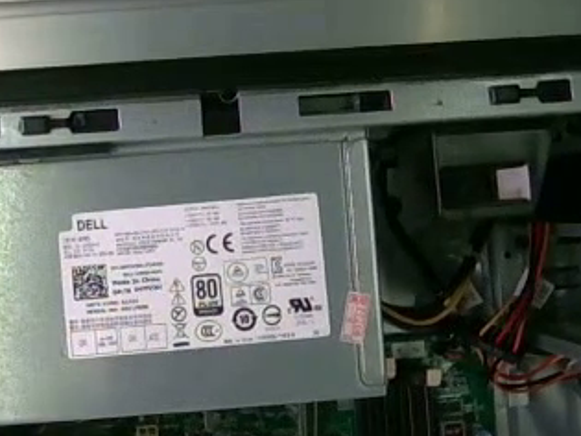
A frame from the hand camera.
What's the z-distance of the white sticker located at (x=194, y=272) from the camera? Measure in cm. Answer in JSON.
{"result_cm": 21.4}
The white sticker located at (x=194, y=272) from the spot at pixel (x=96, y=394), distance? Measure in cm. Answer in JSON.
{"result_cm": 4.6}
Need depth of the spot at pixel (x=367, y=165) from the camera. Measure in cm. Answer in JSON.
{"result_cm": 22.3}
